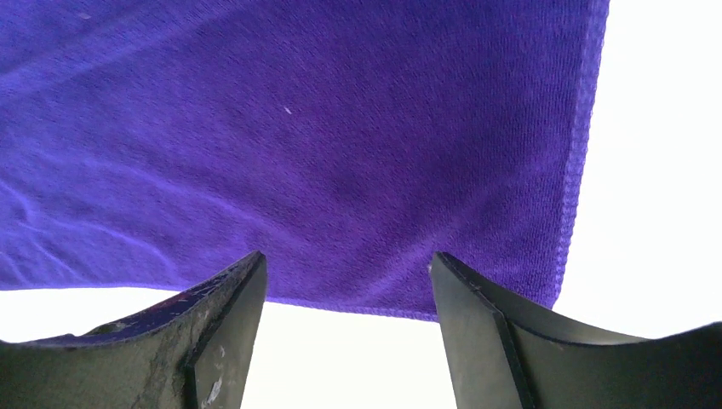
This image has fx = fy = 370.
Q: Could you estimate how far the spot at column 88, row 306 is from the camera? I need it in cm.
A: approximately 29.6 centimetres
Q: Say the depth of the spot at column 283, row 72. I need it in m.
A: approximately 0.148 metres
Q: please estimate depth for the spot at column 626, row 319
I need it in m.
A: approximately 0.157 metres
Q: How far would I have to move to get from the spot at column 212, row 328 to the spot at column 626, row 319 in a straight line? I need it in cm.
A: approximately 16.6 centimetres
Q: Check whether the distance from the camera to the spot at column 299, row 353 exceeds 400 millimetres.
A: no
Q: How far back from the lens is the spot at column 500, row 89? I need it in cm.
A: approximately 12.8 centimetres
